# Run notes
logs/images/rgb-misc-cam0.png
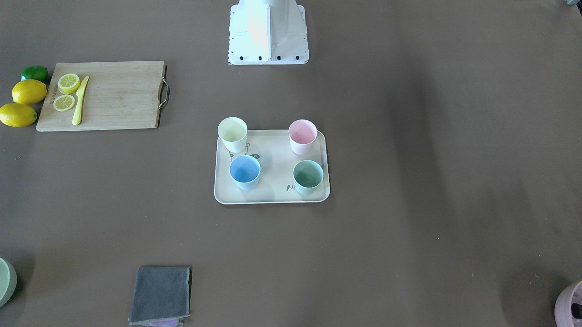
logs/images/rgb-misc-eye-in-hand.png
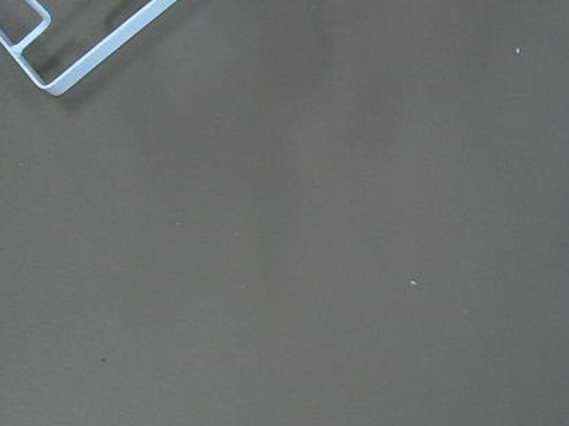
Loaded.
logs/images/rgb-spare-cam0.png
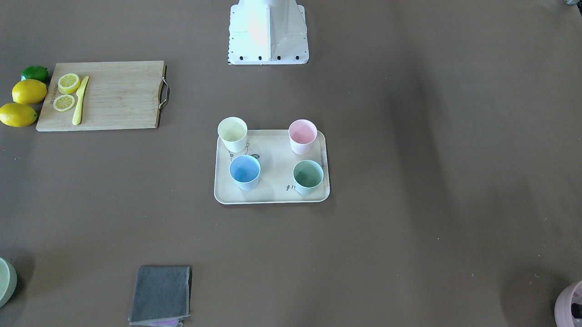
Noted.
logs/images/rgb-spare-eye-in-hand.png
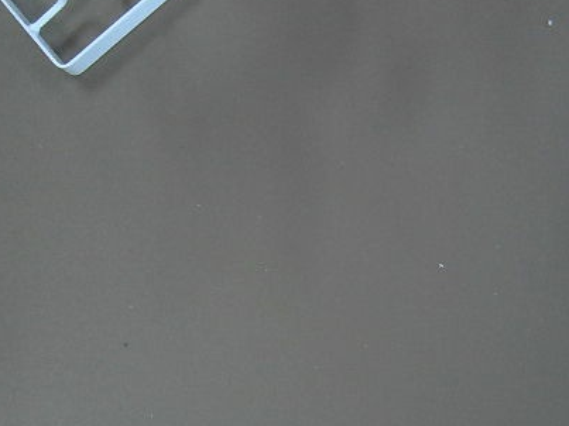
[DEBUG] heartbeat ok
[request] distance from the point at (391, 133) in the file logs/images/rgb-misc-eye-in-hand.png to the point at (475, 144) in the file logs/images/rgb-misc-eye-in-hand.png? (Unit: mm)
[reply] 44
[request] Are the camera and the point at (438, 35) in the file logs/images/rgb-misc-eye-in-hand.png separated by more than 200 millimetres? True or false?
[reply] True
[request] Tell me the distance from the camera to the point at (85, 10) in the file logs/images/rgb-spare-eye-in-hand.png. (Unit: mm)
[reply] 346
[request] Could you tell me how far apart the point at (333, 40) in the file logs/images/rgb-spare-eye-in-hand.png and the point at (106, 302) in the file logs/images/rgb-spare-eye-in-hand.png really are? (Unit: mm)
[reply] 174
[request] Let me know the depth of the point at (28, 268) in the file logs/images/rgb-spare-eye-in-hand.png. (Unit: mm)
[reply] 344
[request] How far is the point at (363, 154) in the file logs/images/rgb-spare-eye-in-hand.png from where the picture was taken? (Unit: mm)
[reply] 329
